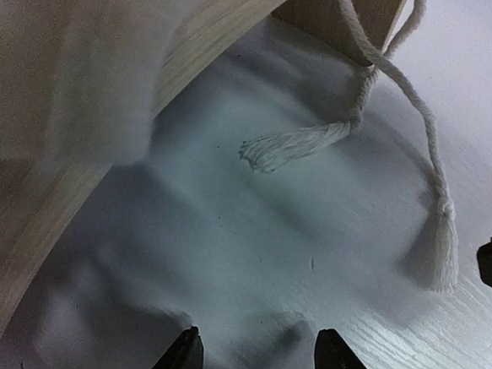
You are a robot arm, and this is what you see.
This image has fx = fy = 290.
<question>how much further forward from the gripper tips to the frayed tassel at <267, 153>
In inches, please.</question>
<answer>2.3 inches</answer>
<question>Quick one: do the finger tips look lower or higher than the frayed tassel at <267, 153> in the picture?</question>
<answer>lower</answer>
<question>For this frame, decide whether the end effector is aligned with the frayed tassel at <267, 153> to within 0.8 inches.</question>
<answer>no</answer>
